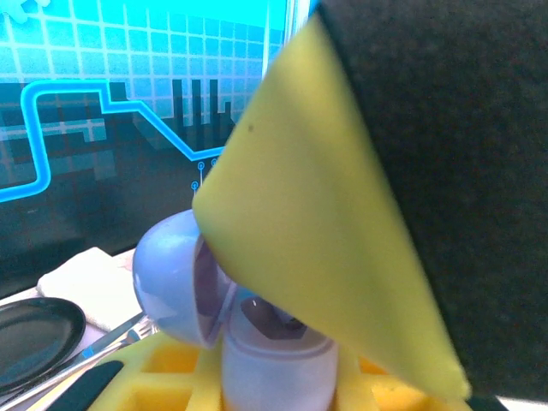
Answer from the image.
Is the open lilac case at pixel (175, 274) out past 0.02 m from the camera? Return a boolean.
True
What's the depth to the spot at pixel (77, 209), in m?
0.526 m.
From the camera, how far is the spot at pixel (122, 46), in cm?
50.7 cm.
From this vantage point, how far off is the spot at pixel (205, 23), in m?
0.603 m.
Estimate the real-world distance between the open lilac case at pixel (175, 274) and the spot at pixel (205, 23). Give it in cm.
65.9 cm.
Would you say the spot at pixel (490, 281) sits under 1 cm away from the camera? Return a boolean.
False
